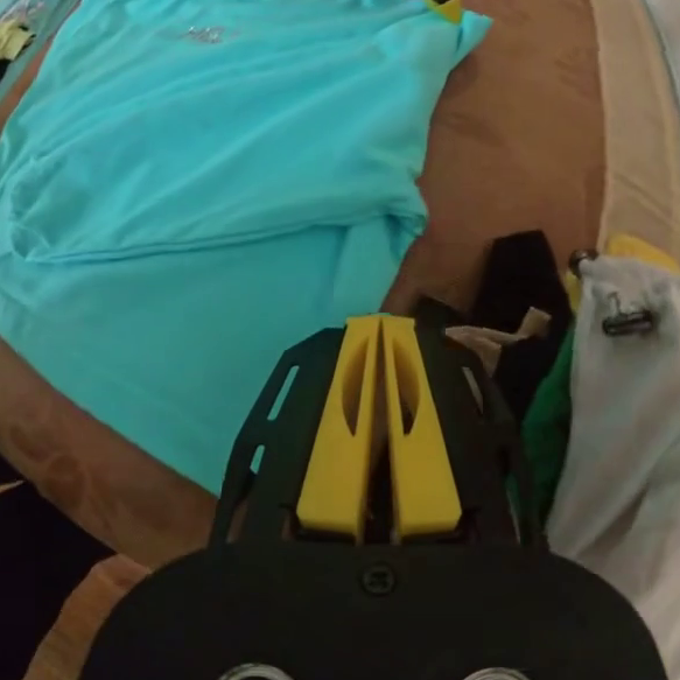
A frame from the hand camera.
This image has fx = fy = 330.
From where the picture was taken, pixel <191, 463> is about 9 inches away.
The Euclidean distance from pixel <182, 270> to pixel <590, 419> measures 11 inches.
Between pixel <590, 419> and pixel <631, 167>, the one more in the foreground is pixel <590, 419>.
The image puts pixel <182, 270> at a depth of 10 inches.
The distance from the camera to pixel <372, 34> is 9 inches.
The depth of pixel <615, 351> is 4 inches.
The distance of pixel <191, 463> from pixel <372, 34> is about 17 inches.
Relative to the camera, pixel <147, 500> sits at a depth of 9 inches.
